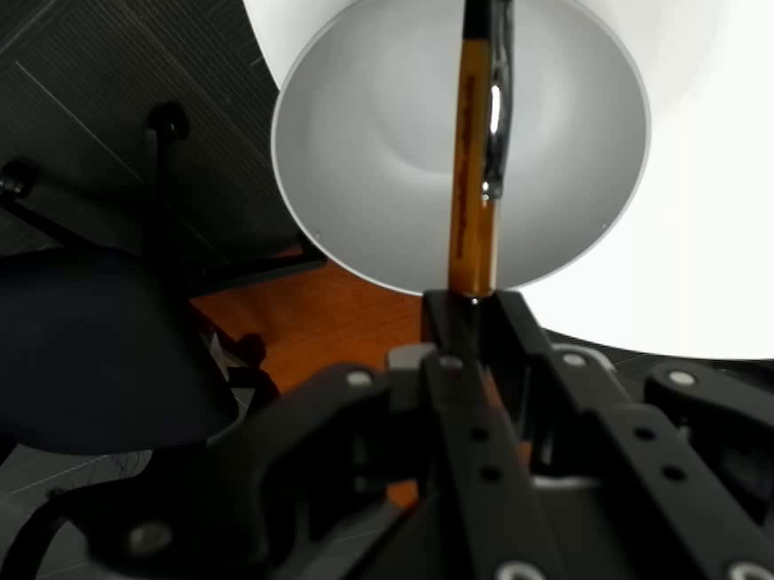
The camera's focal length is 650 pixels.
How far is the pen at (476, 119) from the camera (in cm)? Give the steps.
Actual size ≈ 1.2 cm
Endpoints: (457, 118), (510, 121)
Size in the image = √((510 - 457)² + (121 - 118)²) = 53 px
Distance from the camera = focal length × actual size / size in the image = 650 × 1.2 / 53 = 14.7 cm
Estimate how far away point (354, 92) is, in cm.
34.4
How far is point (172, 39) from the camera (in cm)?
110.0
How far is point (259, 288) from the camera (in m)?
1.476
